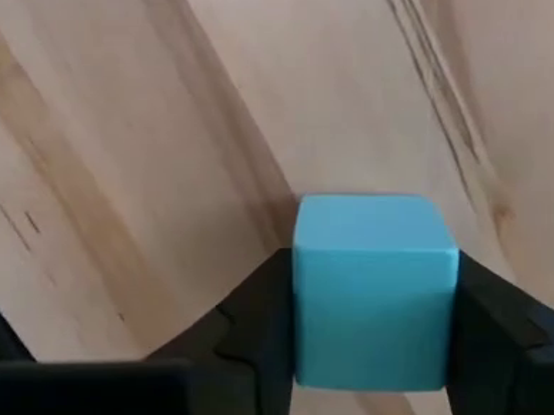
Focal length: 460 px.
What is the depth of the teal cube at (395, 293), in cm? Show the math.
True size ≈ 2.8 cm
Endpoints: (294, 293), (454, 293)
Size in the image = 454 - 294 = 160 px
Depth = focal length * true size / size in the image = 460 * 2.8 / 160 = 8.1 cm
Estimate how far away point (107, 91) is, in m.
0.107
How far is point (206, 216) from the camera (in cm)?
11.3
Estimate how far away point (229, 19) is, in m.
0.098
